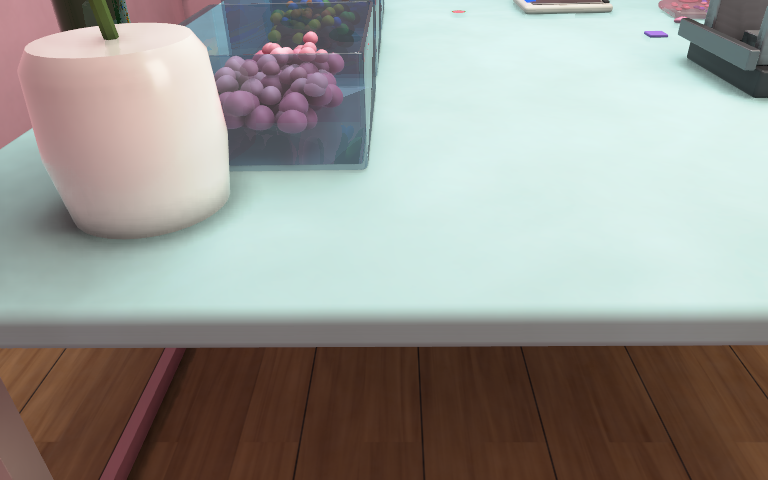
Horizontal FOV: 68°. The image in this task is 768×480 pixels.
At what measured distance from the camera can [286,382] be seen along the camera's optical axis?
1.464 metres

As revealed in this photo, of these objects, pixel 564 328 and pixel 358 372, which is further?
pixel 358 372

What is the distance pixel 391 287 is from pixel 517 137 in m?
0.431

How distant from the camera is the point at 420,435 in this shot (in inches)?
51.71

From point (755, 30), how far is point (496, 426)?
3.240 feet

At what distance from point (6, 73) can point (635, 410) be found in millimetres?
2460

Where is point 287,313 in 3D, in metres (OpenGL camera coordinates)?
(-0.091, -0.069, -0.537)

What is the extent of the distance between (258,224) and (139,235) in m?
0.133

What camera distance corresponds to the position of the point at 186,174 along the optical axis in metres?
0.635

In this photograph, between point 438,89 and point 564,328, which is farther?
point 438,89

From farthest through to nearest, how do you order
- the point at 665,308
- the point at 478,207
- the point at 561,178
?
the point at 561,178 → the point at 478,207 → the point at 665,308

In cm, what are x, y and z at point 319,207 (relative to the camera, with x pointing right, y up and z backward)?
(-8.0, 4.0, -70.5)

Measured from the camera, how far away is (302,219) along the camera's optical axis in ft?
2.232

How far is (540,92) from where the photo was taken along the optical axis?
107.0cm

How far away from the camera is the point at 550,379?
1.452m

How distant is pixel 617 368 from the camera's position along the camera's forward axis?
1480 millimetres

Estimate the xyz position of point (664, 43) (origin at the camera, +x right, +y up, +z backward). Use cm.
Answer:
(67.1, 47.0, -136.7)

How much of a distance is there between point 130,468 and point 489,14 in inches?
60.56

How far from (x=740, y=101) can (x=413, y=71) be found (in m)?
0.611

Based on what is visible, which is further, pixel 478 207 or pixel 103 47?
pixel 478 207

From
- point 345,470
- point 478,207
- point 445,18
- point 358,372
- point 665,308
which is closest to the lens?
point 665,308

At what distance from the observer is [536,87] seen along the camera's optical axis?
3.599 feet

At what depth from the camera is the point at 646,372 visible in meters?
1.465
